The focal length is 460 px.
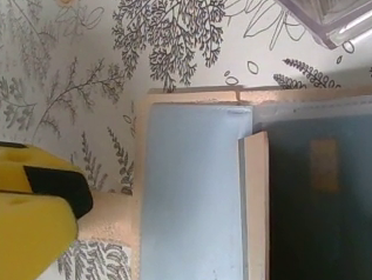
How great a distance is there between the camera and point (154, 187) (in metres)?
0.182

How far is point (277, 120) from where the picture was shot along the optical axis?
4.84 inches

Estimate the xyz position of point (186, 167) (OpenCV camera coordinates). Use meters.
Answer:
(0.000, 0.010, 0.163)

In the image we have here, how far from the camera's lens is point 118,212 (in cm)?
21.0

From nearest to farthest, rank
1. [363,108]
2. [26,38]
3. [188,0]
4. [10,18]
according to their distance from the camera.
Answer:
[363,108], [188,0], [26,38], [10,18]

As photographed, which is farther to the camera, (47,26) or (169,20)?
(47,26)

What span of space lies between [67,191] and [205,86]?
0.216ft

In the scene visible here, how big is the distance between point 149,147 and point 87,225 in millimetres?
73

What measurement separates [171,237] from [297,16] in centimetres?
9.7

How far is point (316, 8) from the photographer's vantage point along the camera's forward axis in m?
0.103

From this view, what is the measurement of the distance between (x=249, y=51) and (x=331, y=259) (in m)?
0.066

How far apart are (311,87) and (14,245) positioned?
3.77 inches

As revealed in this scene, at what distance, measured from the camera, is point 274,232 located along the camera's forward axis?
0.385 ft

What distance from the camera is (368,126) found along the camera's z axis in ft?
0.314

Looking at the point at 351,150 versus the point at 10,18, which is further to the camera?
the point at 10,18

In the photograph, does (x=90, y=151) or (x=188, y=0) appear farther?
(x=90, y=151)

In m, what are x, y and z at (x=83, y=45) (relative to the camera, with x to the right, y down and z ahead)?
(-0.050, -0.048, 0.241)

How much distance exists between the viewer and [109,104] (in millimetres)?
217

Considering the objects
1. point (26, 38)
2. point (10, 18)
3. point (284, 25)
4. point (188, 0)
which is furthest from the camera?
point (10, 18)

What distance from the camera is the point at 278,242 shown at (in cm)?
11.6

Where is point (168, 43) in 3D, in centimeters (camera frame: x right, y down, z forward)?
(-0.6, -3.6, 17.5)

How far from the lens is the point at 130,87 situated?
0.655 ft
